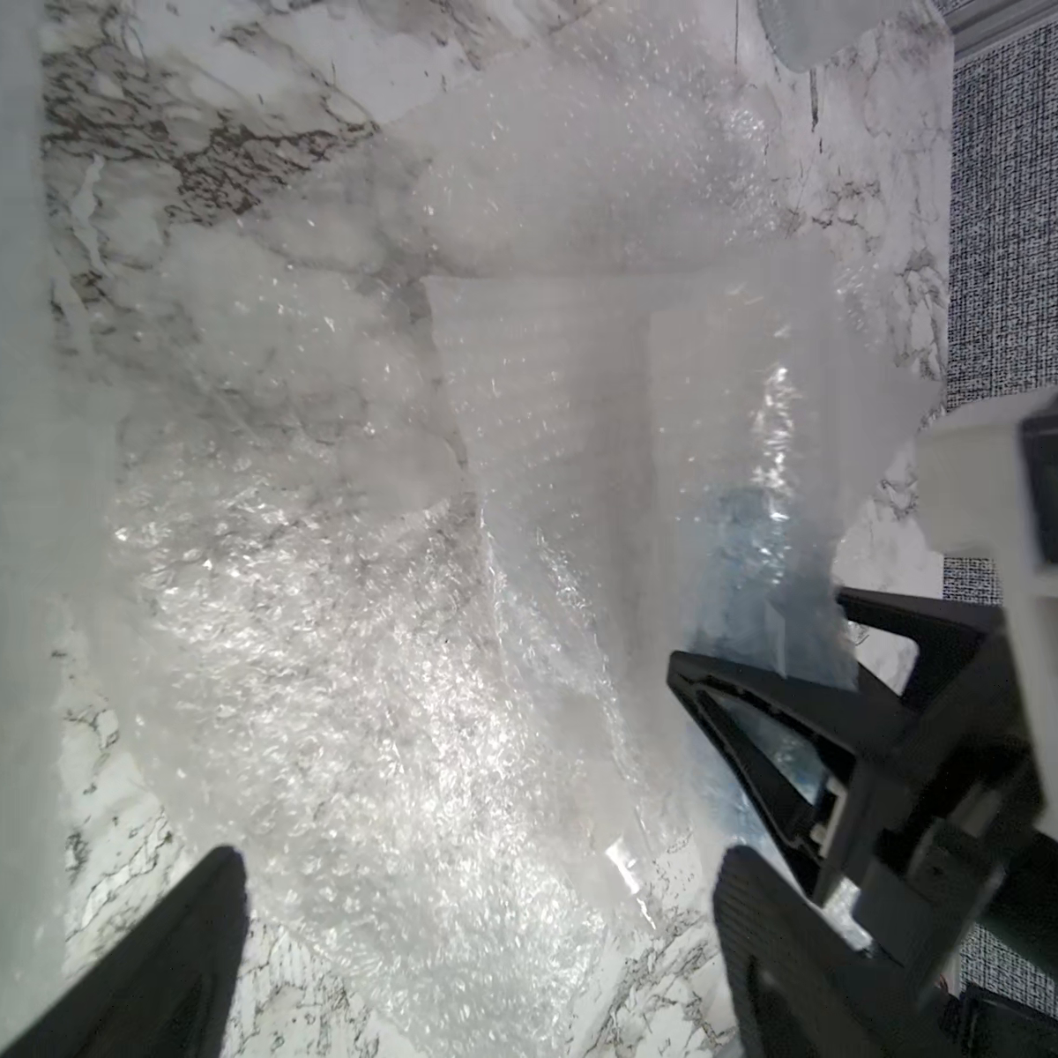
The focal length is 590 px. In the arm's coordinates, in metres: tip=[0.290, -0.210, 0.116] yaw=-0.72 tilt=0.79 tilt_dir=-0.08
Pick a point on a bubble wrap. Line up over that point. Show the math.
Bubble wrap: at (340, 658)
Where the gripper would land: (253, 714)
Error right in the image: about 0.028 m
Error up in the image: about 0.012 m
Image right, in the arm's axes = (cos(yaw), sin(yaw)) = (cos(-0.72), sin(-0.72)) = (0.752, -0.659)
Image up, in the arm's axes = (-sin(yaw), cos(yaw)) = (0.659, 0.752)
Move = error right * image right + error up * image up = 0.028 * (0.752, -0.659) + 0.012 * (0.659, 0.752) = (0.029, -0.009) m
Goal = tip + move = (0.290, -0.210) + (0.029, -0.009) = (0.319, -0.219) m
Distance to move = sqrt(0.029^2 + (-0.009)^2) = 0.030 m
Already lined up (within 0.02 m)? 0.030 >= 0.02, so no
